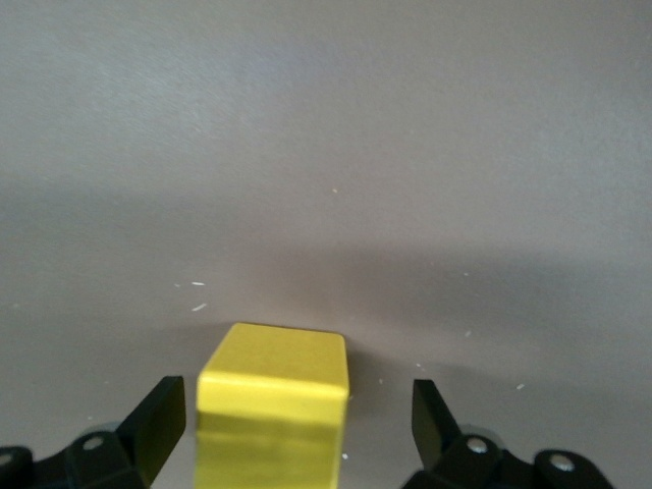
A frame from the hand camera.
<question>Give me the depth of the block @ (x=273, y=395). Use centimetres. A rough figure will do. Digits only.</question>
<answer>13</answer>
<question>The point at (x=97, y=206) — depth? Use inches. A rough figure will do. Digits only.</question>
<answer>7</answer>
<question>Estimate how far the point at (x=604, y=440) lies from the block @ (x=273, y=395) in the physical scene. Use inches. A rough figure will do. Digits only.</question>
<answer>6</answer>
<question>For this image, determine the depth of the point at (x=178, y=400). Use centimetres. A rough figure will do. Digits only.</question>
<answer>15</answer>
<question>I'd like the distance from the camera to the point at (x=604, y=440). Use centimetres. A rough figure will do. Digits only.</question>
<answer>18</answer>
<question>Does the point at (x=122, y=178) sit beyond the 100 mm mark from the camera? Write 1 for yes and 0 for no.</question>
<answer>1</answer>
